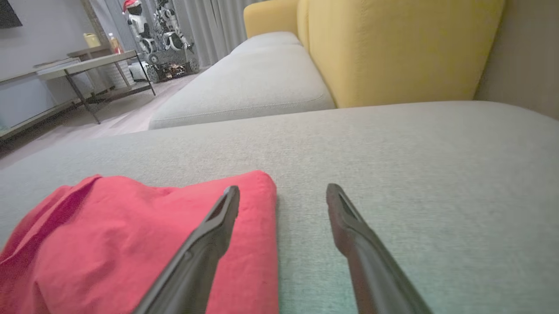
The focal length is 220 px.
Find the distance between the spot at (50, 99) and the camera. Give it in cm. Roughly 186.4 centimeters.
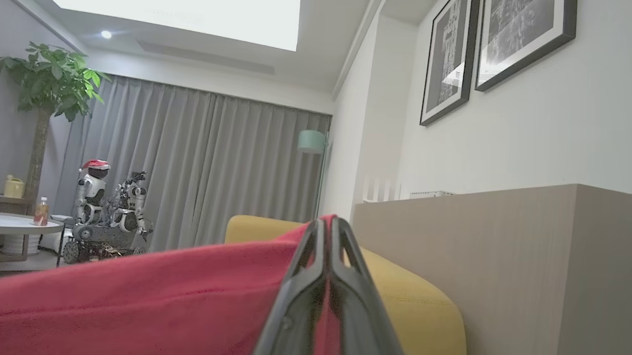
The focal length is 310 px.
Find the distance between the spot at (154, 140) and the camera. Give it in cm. Roughly 374.2 centimeters.
